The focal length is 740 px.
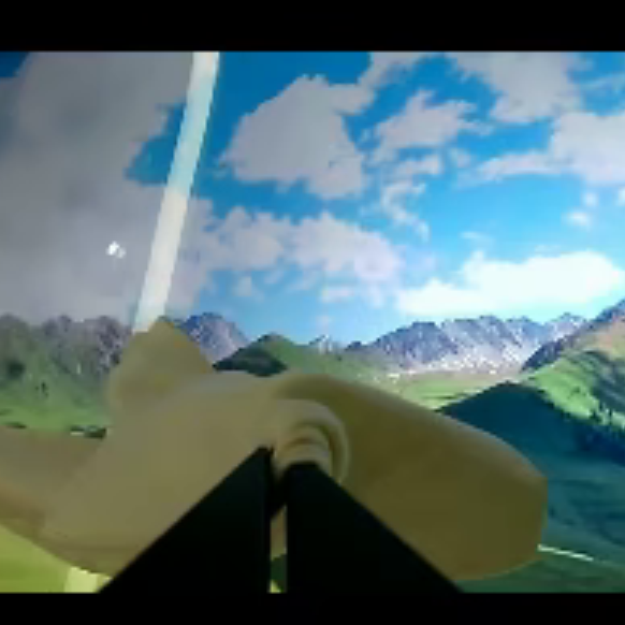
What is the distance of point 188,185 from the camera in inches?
33.82

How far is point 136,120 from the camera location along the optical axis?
0.945 meters

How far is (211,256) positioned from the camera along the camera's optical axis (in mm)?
802

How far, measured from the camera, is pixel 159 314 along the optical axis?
80.4cm

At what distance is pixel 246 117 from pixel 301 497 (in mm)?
767

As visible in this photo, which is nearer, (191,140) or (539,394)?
(539,394)

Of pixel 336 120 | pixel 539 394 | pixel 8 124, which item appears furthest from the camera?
pixel 8 124

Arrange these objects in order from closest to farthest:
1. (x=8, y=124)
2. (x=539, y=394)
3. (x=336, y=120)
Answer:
(x=539, y=394) → (x=336, y=120) → (x=8, y=124)

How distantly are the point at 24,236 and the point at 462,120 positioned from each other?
1.946ft

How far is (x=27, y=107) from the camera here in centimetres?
106.4

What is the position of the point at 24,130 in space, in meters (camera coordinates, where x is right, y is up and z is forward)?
(-0.414, 0.262, 1.053)

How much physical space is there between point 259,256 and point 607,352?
352 mm

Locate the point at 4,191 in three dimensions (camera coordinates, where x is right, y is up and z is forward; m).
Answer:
(-0.434, 0.171, 1.027)

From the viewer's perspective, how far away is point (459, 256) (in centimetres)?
65.2

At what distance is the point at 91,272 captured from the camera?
88.6cm

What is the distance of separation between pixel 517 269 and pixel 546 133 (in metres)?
0.124

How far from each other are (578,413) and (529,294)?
10.8 centimetres

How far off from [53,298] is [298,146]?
0.361m

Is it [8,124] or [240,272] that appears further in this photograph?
[8,124]

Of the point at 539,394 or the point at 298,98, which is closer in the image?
the point at 539,394

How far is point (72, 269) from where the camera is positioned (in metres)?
0.904

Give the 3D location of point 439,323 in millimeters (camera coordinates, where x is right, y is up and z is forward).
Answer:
(108, -10, 638)

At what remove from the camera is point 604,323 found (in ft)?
1.872
